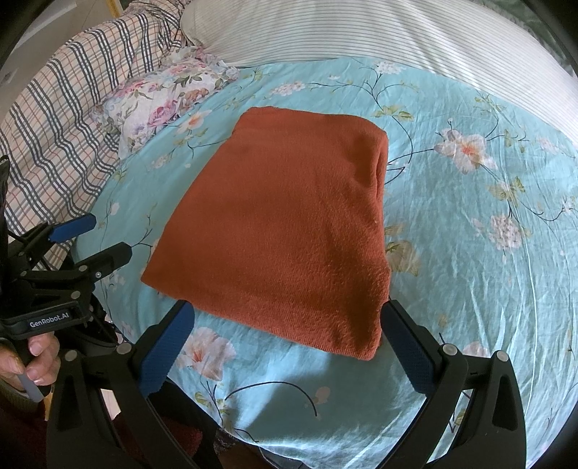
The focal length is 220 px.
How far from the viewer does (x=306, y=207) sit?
0.198 metres

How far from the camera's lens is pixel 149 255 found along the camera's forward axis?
0.851 ft

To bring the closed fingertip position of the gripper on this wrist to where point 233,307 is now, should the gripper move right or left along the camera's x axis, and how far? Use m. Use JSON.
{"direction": "left", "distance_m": 0.043}

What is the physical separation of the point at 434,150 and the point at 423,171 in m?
0.055

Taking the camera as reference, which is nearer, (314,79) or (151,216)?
(151,216)

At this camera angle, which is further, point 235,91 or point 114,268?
point 235,91

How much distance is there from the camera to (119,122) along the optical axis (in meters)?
0.437

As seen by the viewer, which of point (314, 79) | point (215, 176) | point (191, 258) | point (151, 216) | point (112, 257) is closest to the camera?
point (112, 257)

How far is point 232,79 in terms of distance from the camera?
0.528m

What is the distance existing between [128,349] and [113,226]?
380mm

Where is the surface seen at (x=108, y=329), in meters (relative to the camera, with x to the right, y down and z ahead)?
(-0.864, 0.444, 0.743)

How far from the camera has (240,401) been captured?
0.153 meters

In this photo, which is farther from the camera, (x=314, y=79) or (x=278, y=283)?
(x=314, y=79)

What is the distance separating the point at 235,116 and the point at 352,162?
0.315 meters

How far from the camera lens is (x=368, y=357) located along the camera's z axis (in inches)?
5.00

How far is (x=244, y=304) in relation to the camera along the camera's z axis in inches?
6.51

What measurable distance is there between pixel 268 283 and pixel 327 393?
0.102m

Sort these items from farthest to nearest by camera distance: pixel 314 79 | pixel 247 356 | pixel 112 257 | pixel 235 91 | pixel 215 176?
1. pixel 235 91
2. pixel 314 79
3. pixel 215 176
4. pixel 247 356
5. pixel 112 257

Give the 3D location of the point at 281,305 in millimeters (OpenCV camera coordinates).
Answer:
(-4, 50, 160)

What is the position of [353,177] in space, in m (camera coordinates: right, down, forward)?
(0.066, -0.060, 0.207)

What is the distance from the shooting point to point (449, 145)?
24.9cm

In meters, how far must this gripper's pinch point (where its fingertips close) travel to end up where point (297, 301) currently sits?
0.033

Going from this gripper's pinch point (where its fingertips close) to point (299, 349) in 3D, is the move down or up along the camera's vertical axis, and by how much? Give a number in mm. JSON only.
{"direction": "down", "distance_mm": 55}

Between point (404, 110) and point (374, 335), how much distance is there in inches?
14.61

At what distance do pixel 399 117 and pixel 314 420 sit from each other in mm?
425

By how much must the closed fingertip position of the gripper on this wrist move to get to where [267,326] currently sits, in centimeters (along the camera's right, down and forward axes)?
(-1.6, 3.0, 2.6)

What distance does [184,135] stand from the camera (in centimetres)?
43.9
